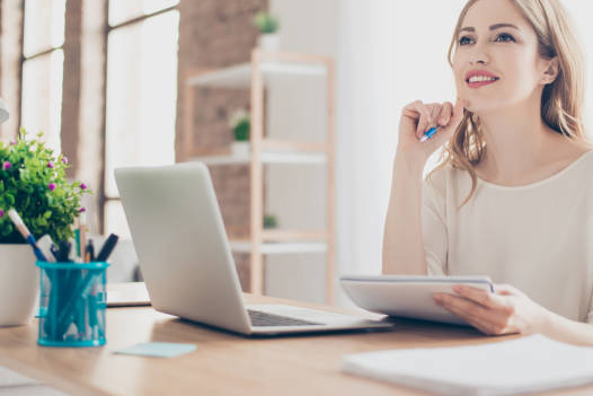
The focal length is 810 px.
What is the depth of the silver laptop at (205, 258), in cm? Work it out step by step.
Opposite edges: (115, 171), (391, 326)
Physical size ≈ 43.7 cm
Apparent size = sqrt((391 - 115)^2 + (326 - 171)^2) = 317 px
Depth = focal length * physical size / apparent size = 810 * 43.7 / 317 = 111.7 cm
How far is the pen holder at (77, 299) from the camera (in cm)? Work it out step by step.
Opposite edges: (72, 262), (72, 347)
Physical size ≈ 10.5 cm
Apparent size = 347 - 262 = 85 px
Depth = focal length * physical size / apparent size = 810 * 10.5 / 85 = 100.1 cm
